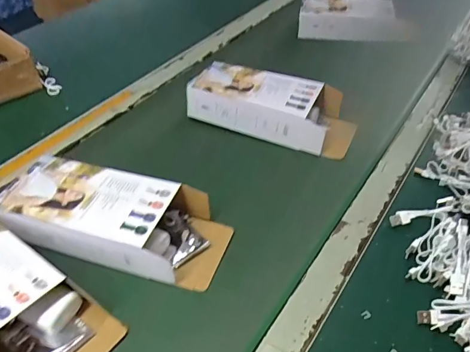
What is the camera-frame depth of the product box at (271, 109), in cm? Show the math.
Opposite edges: (187, 84), (355, 128)
Physical size across the line of sight ≈ 27.2 cm
Size in pixels = sqrt((355 - 187)^2 + (128 - 84)^2) = 174 px
Focal length ≈ 410 px
Distance from the camera = focal length * physical size / size in pixels = 410 * 27.2 / 174 = 64.1 cm
